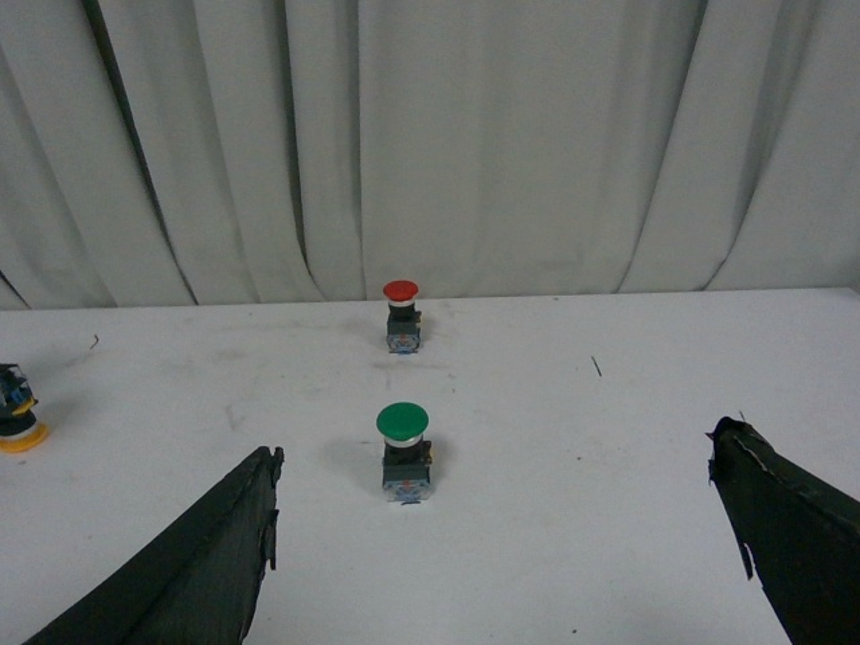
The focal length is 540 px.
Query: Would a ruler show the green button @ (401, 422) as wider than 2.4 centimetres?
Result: Yes.
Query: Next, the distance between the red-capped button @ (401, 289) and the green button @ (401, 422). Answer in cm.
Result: 21.7
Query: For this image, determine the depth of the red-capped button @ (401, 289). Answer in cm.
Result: 57.3
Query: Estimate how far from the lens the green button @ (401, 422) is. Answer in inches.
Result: 15.2
